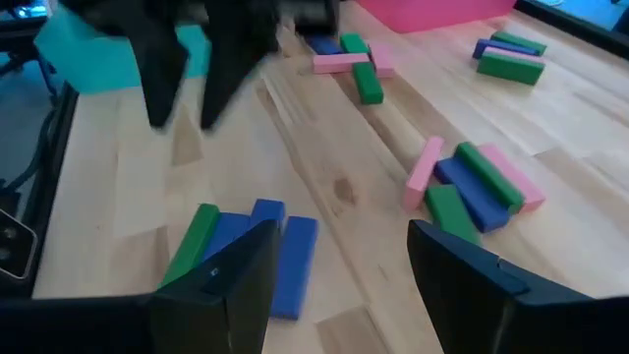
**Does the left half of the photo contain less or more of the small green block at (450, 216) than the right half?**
less

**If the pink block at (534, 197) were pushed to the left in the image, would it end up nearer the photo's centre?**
yes

